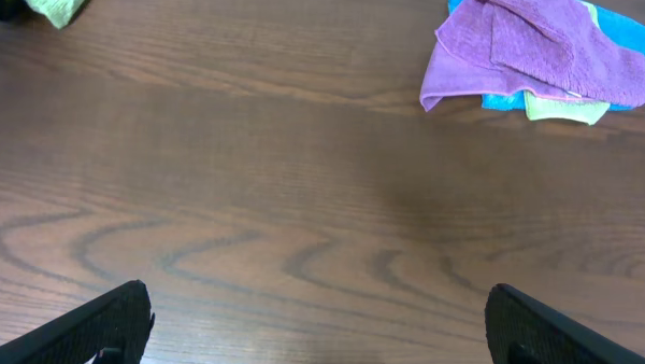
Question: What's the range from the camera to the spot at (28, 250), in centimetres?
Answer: 36.8 cm

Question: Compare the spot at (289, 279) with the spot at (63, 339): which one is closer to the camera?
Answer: the spot at (63, 339)

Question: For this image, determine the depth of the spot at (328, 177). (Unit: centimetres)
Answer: 42.4 cm

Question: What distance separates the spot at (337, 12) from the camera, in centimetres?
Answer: 51.5 cm

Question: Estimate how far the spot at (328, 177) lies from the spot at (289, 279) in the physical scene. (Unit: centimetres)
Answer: 12.8 cm

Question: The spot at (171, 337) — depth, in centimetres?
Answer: 34.9 cm

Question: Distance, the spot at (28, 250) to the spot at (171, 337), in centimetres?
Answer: 18.7 cm

